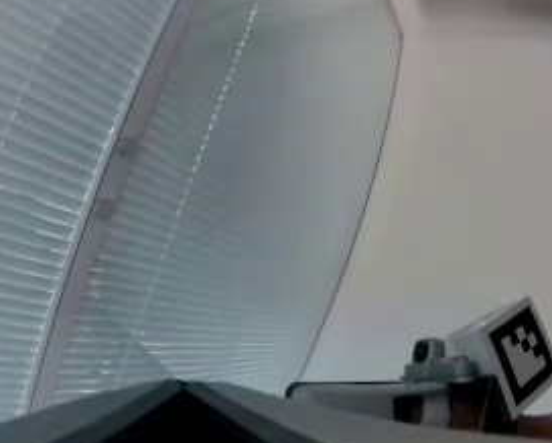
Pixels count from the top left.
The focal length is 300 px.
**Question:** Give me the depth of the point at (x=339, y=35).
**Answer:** The point at (x=339, y=35) sits 98.1 cm from the camera.

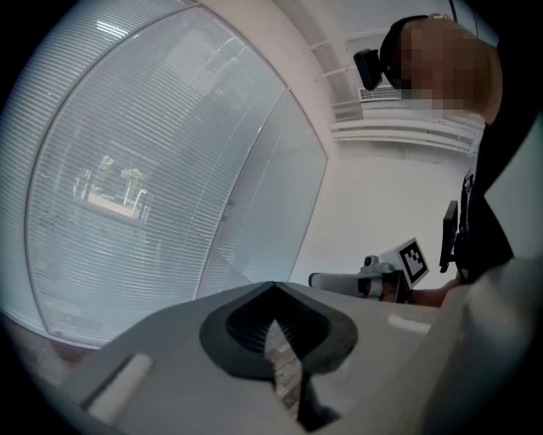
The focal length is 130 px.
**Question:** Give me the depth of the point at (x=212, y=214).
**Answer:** The point at (x=212, y=214) sits 73.3 cm from the camera.

